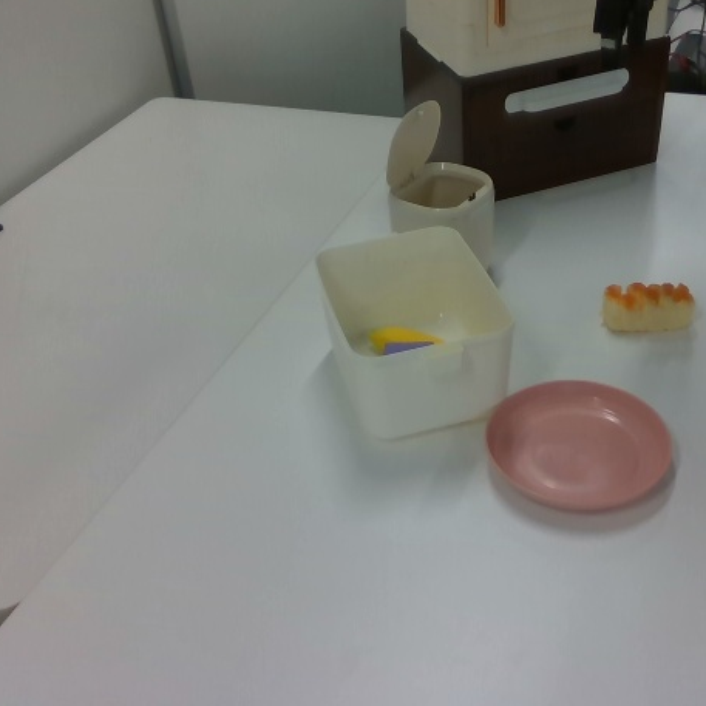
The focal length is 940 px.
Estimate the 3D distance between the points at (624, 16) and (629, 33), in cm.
10.2
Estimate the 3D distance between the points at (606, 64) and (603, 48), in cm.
1.8
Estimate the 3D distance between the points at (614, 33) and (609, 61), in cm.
4.3
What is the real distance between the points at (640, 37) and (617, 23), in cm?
12.4
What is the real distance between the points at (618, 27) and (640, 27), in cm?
11.1
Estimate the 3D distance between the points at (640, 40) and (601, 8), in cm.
13.5
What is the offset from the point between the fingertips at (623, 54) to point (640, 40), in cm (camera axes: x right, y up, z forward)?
2.6, 2.4, 2.5
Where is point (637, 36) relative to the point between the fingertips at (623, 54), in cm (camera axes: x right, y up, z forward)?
2.2, 2.9, 2.4
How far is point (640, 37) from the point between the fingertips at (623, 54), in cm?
4.4
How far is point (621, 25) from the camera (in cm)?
102.9
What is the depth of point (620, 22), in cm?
103.0
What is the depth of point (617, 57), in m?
1.053
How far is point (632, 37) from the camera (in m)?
1.127
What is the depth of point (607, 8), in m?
1.006
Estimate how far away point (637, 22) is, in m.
1.114
